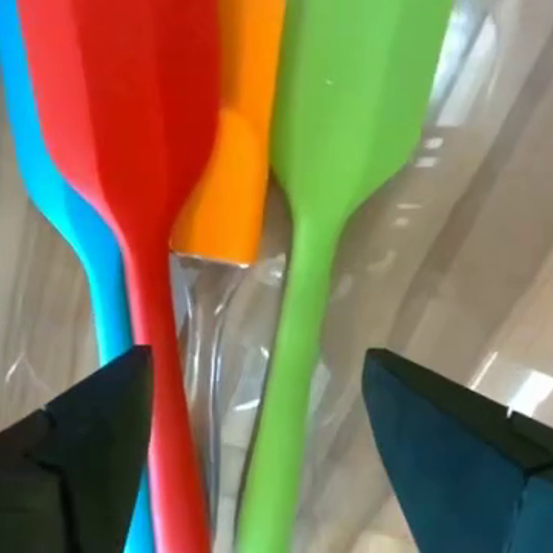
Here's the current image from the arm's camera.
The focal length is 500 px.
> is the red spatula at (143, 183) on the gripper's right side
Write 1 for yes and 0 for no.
0
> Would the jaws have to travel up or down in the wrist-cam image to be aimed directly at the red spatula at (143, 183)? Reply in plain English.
Per the wrist feed, pointing the jaws at the red spatula at (143, 183) needs a move up.
